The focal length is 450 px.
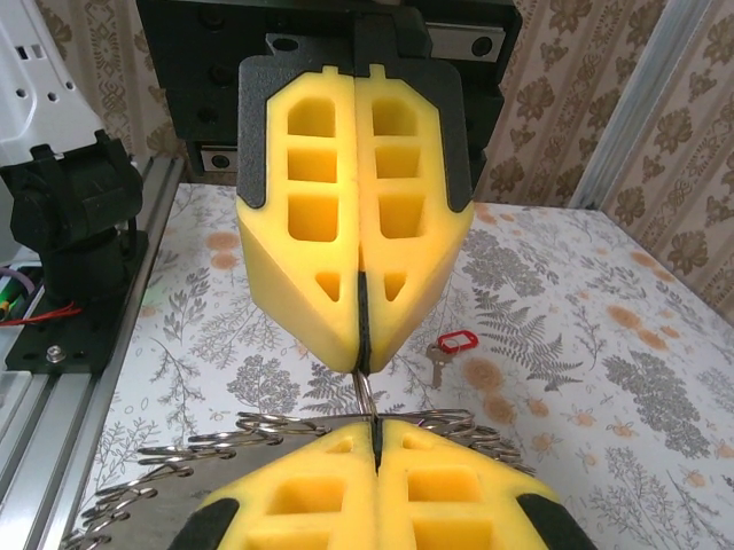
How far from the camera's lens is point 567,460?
0.370m

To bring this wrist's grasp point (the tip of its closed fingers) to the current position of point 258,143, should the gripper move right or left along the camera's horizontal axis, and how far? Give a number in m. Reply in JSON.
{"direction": "left", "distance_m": 0.025}

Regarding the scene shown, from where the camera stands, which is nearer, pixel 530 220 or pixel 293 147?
pixel 293 147

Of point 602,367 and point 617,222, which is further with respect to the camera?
point 617,222

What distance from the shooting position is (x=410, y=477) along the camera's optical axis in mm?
70

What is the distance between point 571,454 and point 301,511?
36.9 cm

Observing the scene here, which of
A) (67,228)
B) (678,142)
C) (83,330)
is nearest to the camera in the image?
(67,228)

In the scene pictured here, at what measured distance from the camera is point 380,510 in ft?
0.198

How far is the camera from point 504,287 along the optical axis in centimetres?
55.4

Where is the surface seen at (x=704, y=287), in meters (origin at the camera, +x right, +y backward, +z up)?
(0.495, -0.655, -0.018)

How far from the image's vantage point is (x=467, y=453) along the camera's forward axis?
2.93 inches

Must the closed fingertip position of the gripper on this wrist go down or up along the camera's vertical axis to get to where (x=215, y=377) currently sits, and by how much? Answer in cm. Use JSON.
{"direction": "down", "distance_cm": 5.1}

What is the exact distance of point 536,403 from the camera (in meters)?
0.412

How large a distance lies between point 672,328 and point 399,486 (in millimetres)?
606

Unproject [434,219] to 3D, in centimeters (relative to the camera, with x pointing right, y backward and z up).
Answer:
(1.4, -9.6, 1.2)

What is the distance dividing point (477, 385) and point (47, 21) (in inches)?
26.12

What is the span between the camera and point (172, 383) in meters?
0.365

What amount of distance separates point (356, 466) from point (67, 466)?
0.322 metres

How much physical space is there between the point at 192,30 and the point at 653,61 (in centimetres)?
82.5

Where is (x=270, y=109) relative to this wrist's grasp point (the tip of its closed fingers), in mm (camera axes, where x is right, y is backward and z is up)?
(-23, -4, 71)

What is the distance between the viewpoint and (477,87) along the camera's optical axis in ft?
0.475

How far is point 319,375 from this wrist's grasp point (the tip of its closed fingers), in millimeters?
311

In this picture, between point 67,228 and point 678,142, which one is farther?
point 678,142

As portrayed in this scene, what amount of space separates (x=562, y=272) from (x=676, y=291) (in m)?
0.169

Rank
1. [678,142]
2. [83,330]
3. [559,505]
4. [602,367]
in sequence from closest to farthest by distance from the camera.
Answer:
1. [559,505]
2. [83,330]
3. [602,367]
4. [678,142]

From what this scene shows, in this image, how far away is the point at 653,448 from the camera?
15.49 inches

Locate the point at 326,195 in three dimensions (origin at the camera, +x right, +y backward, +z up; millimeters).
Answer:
(-9, -93, 16)
